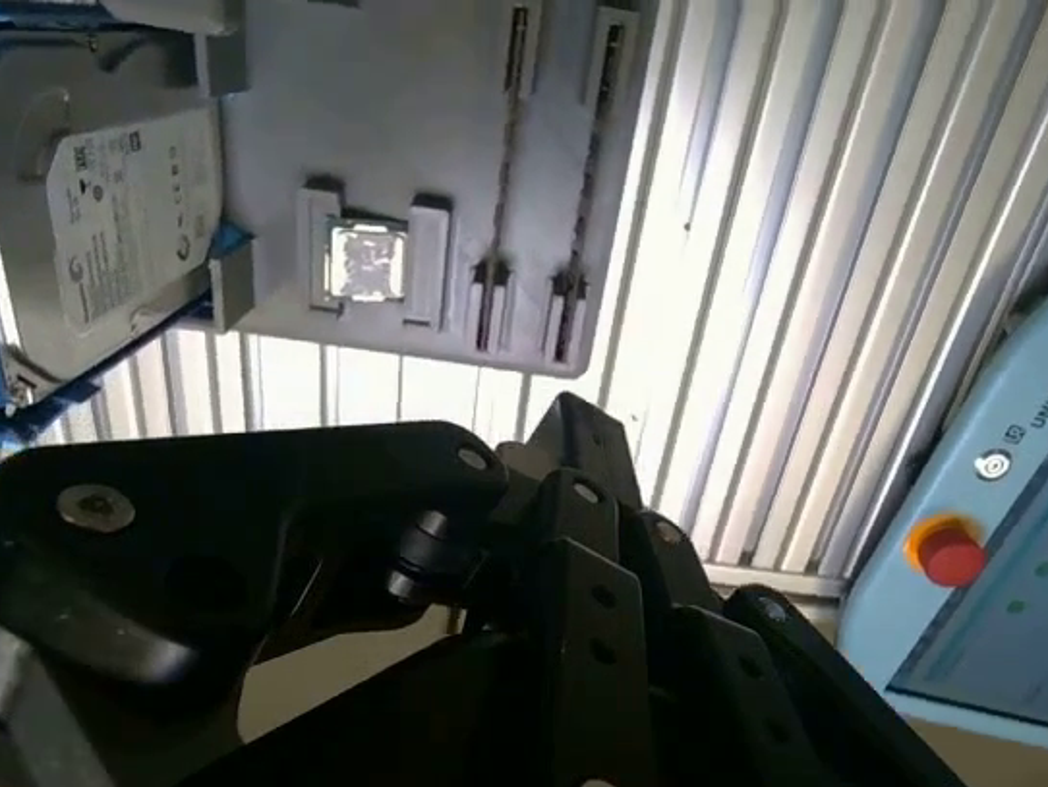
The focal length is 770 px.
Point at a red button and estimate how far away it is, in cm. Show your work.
Pixel: (952, 559)
Edge pixels: (928, 535), (973, 580)
Apparent span = sqrt((973 - 928)^2 + (580 - 535)^2) = 64 px
Real span: about 3.1 cm
Distance from the camera = focal length * real span / apparent span = 770 * 3.1 / 64 = 37.3 cm
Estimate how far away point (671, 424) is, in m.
0.394
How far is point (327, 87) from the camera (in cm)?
30.9
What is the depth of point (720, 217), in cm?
34.1
